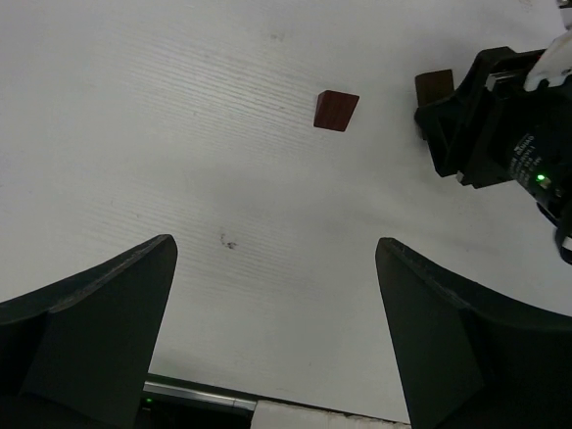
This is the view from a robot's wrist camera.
Does the dark brown block located at (x=434, y=86) come before or after the image centre in a right-to-left scan? Answer: before
In the camera's view, should the gripper head left or right to get from the dark brown block located at (x=434, y=86) to the small reddish-brown wood block located at (x=336, y=106)? Answer: left
